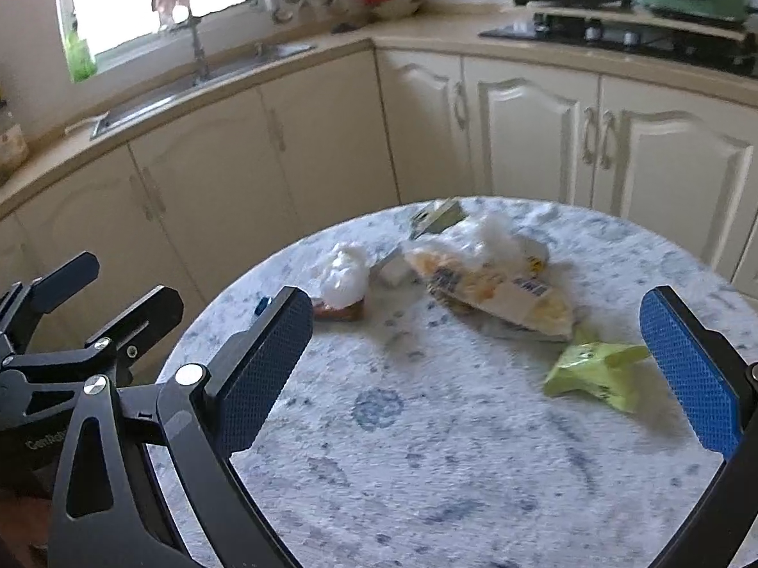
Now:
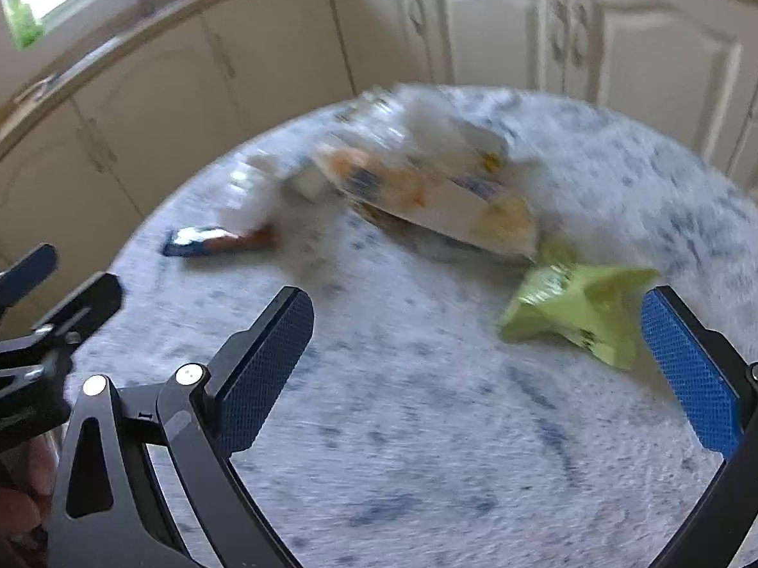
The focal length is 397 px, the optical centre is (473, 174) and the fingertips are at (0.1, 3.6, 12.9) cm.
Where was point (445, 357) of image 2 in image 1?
[502, 404]
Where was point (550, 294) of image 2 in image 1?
[580, 361]
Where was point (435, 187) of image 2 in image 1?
[500, 285]
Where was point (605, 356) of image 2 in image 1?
[617, 404]
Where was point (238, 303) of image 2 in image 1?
[330, 360]
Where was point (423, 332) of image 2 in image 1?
[486, 387]
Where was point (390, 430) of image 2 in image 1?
[461, 455]
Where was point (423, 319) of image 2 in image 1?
[485, 379]
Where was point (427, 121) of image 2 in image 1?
[496, 235]
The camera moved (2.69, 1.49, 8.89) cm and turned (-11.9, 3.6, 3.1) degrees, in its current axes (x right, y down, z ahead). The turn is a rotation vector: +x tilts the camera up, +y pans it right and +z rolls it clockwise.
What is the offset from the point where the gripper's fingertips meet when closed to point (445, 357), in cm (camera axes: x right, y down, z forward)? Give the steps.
In image 1: (502, 404)
Lens distortion: too large to triangulate
Estimated depth ~ 19.2 cm
Right of the camera ~ -1.5 cm
Down from the camera ~ 9.6 cm
From the fingertips = (right, down, depth) - fingertips = (-1.5, 9.6, 19.2) - (0.1, 3.6, 12.9) = (-1.6, 6.0, 6.3) cm
Would the fingertips close on that exact spot? no
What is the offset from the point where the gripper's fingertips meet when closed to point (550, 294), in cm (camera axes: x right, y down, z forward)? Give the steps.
In image 1: (580, 361)
Lens distortion: too large to triangulate
Estimated depth ~ 18.5 cm
Right of the camera ~ 3.8 cm
Down from the camera ~ 5.9 cm
From the fingertips = (right, down, depth) - fingertips = (3.8, 5.9, 18.5) - (0.1, 3.6, 12.9) = (3.7, 2.3, 5.6) cm
Would the fingertips close on that exact spot? no
